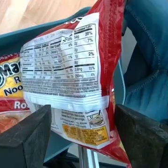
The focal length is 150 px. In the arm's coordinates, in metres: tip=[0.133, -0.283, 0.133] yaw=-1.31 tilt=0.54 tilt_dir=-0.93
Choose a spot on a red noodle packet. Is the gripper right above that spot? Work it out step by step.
Red noodle packet: at (72, 79)
Going straight down, the gripper lands at: (82, 111)
Error right in the image ~ -0.008 m
Error up in the image ~ 0.024 m
Image right, in the arm's axes = (cos(yaw), sin(yaw)) = (cos(-1.31), sin(-1.31)) = (0.258, -0.966)
Image up, in the arm's axes = (-sin(yaw), cos(yaw)) = (0.966, 0.258)
Move = error right * image right + error up * image up = -0.008 * (0.258, -0.966) + 0.024 * (0.966, 0.258) = (0.021, 0.014) m
New position = tip + move = (0.133, -0.283) + (0.021, 0.014) = (0.154, -0.269) m
Length of the move = sqrt(0.021**2 + 0.014**2) = 0.025 m
Lined up (within 0.02 m)? 0.025 >= 0.02, so no
